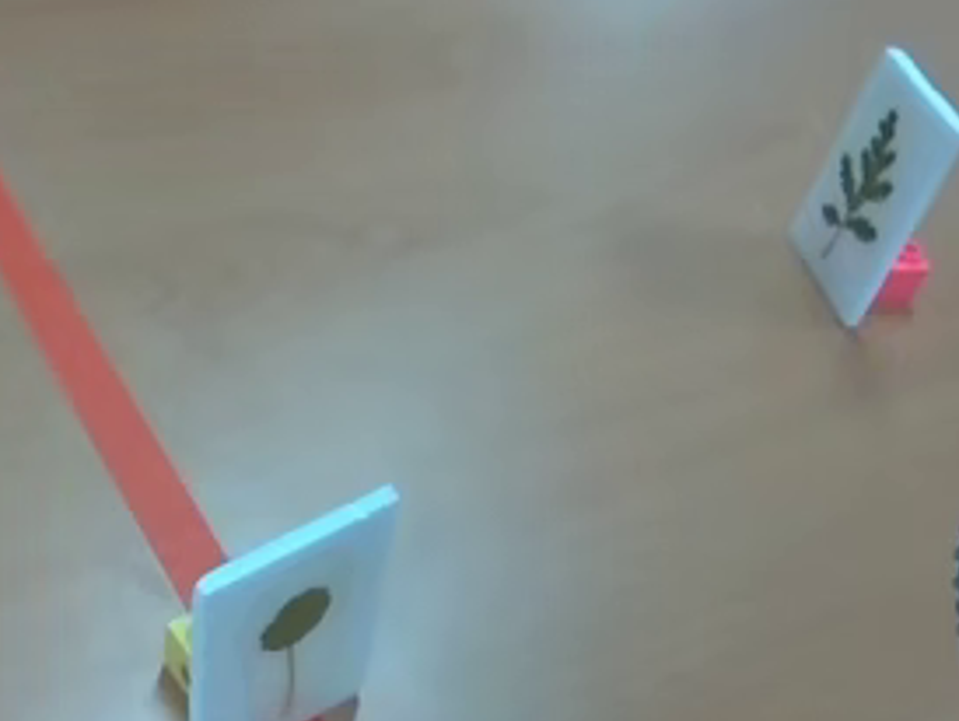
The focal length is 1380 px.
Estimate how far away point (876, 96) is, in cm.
50.9
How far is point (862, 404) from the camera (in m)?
0.50
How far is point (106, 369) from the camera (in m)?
0.46
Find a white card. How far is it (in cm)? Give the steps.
Pixel: (894, 155)
Edges: (819, 285), (930, 86)
Span in pixels = sqrt((930 - 819)^2 + (285 - 86)^2) = 228 px
Actual span ≈ 8.7 cm
Depth = focal length * actual span / span in pixels = 1380 * 8.7 / 228 = 52.7 cm
